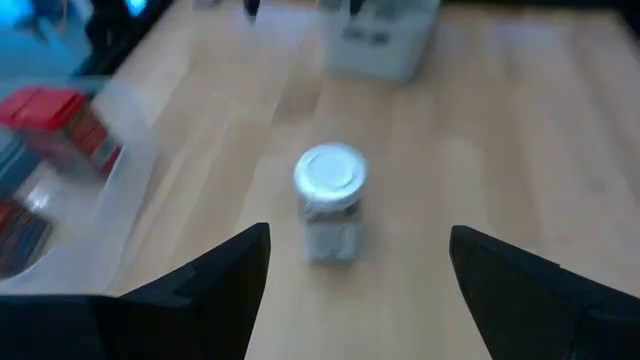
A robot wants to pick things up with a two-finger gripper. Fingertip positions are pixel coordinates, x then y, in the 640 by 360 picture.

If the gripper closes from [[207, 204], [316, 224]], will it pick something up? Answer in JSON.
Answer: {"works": false, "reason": "finger_hits_object"}

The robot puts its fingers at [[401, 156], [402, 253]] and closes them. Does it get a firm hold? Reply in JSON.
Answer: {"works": false, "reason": "misses"}

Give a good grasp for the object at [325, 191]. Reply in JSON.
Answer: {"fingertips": [[284, 197], [377, 195]]}

